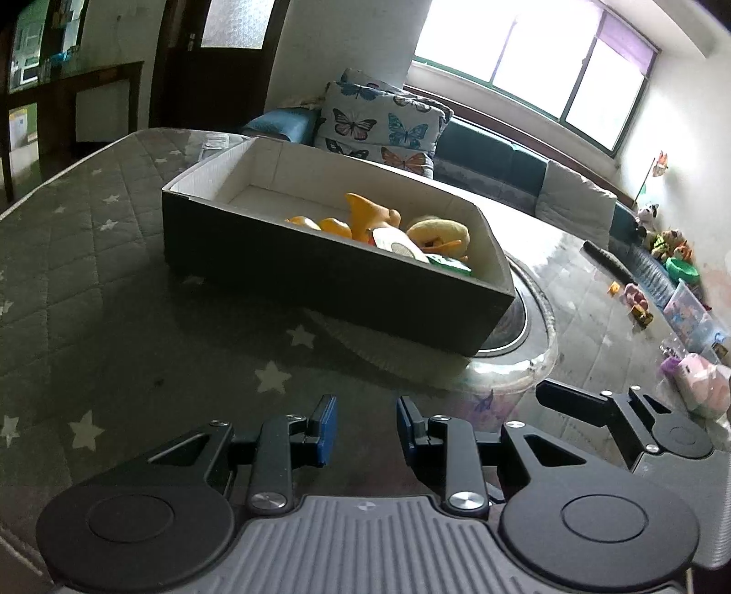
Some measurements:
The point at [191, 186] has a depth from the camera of 24.1 centimetres.
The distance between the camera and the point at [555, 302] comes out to 40.0 centimetres.
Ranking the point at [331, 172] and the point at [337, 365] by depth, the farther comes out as the point at [331, 172].
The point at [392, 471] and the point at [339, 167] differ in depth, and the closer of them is the point at [392, 471].
